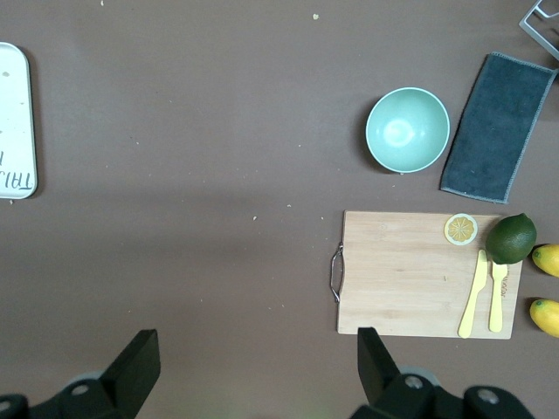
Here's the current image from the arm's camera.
distance from camera to the point at [345, 236]? Report lengths in inches.
23.9

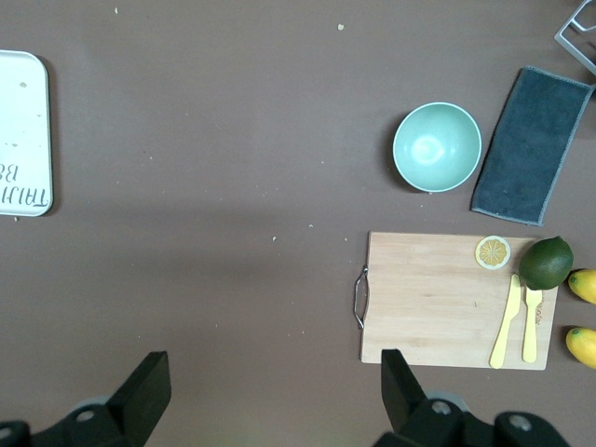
distance from camera to the point at [49, 404]? Report lengths in inches.
26.7

